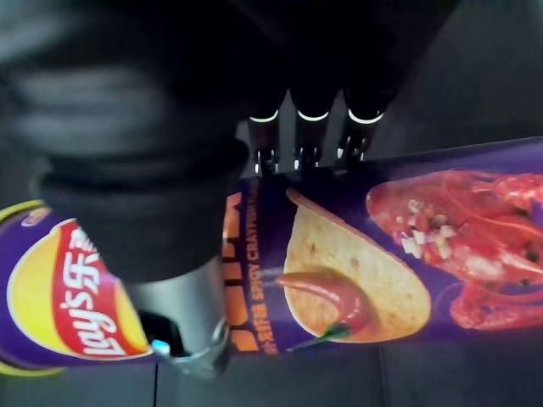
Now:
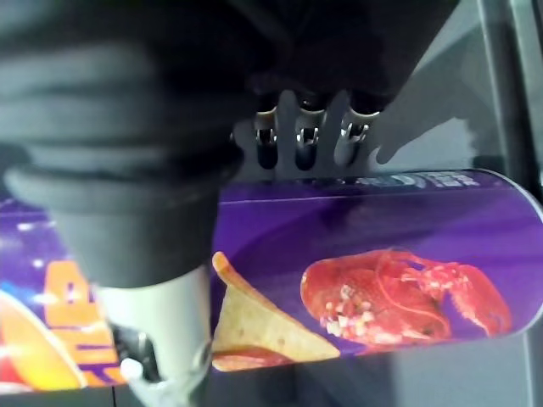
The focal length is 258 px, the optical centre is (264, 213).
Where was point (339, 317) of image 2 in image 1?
moved
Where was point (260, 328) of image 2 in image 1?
moved
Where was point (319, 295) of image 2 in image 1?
moved
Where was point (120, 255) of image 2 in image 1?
moved
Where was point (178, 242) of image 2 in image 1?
on the gripper
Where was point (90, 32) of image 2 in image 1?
on the gripper
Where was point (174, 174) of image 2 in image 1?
on the gripper
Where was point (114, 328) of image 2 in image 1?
on the gripper
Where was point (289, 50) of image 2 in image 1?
on the gripper
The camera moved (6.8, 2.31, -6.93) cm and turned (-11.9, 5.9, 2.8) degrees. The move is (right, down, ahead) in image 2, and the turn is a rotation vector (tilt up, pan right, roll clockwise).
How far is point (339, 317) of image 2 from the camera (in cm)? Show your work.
Same point in image 1: it moved, so can't triangulate
Estimated depth ~ 9.7 cm
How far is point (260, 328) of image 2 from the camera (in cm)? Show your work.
Same point in image 1: it moved, so can't triangulate
Estimated depth ~ 9.6 cm
